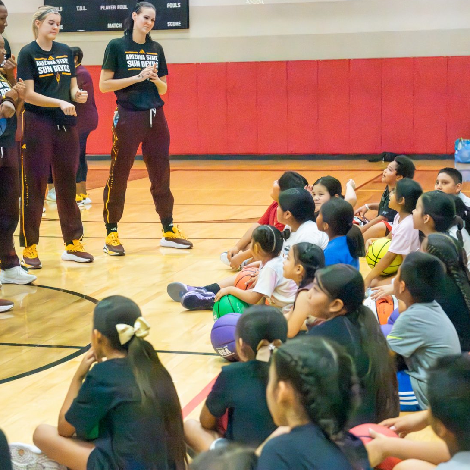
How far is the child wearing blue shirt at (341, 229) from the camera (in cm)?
391.8
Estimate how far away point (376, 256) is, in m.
5.00
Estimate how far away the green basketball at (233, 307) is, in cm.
387.5
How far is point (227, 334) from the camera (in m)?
3.56
